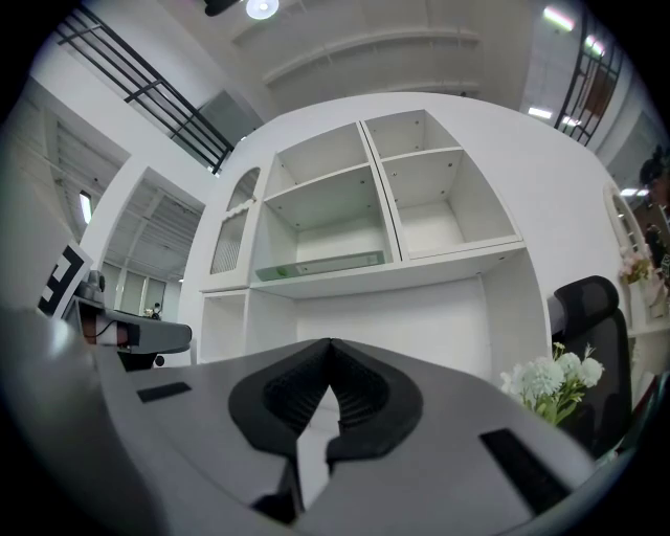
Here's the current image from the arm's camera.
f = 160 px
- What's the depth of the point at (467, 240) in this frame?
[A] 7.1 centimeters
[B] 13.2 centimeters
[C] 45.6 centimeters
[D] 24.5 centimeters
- C
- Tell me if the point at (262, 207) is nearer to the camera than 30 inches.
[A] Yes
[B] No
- A
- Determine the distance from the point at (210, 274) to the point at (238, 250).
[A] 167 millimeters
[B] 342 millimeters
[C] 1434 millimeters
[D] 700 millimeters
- A
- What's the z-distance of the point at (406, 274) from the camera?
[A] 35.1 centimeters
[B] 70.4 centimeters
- A
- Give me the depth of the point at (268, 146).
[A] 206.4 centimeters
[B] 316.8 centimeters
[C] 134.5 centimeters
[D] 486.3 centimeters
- C
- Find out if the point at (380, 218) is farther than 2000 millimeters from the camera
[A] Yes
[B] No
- B
